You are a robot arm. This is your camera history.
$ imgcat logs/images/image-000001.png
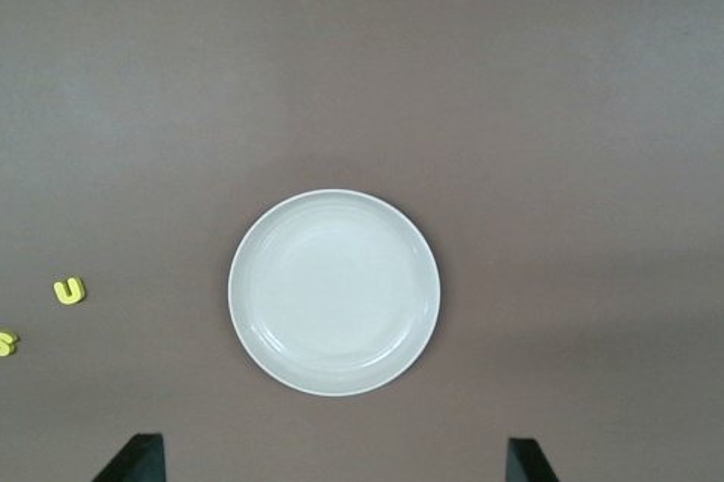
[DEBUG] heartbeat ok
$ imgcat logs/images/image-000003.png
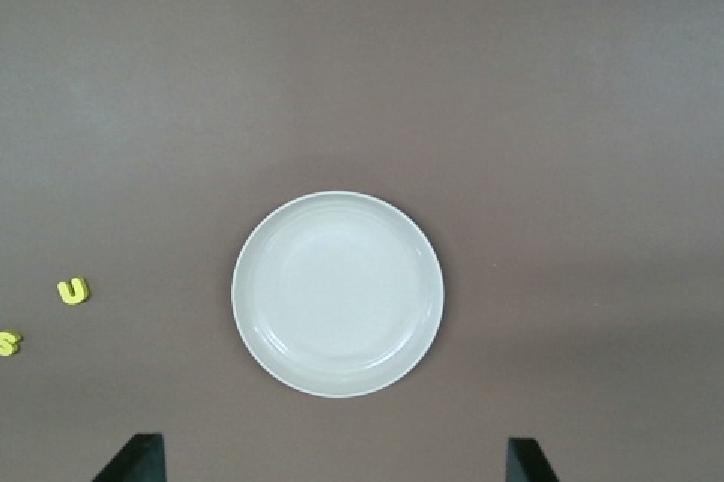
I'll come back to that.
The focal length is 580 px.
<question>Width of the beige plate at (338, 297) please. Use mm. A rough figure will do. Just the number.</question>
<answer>200</answer>
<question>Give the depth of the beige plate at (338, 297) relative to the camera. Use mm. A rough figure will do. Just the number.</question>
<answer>565</answer>
